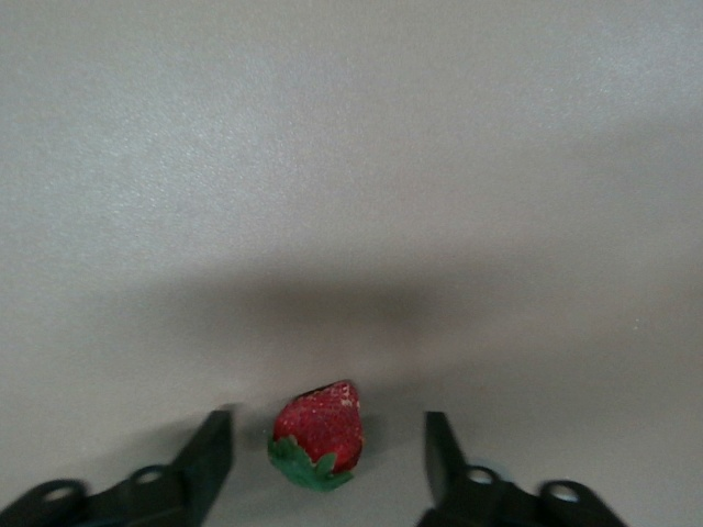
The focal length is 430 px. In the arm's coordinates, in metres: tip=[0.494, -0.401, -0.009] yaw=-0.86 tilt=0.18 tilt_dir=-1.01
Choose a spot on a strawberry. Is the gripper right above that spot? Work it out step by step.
Strawberry: pixel (315, 444)
Going straight down, the gripper lands at: (328, 429)
Offset right in the picture ≈ -0.007 m
Offset up in the picture ≈ 0.007 m (measured in the arm's xy plane; from this camera angle, the point appears below the landing spot)
Picture right, in the arm's axes = (cos(yaw), sin(yaw)) = (cos(-0.86), sin(-0.86)) = (0.652, -0.758)
Picture up, in the arm's axes = (-sin(yaw), cos(yaw)) = (0.758, 0.652)
Move = offset right × picture right + offset up × picture up = -0.007 × (0.652, -0.758) + 0.007 × (0.758, 0.652) = (0.001, 0.010) m
Target = tip + move = (0.494, -0.401) + (0.001, 0.010) = (0.495, -0.391) m
Length of the move = √(0.001² + 0.010²) = 0.010 m
Lined up (within 0.02 m)? 0.010 < 0.02, so yes
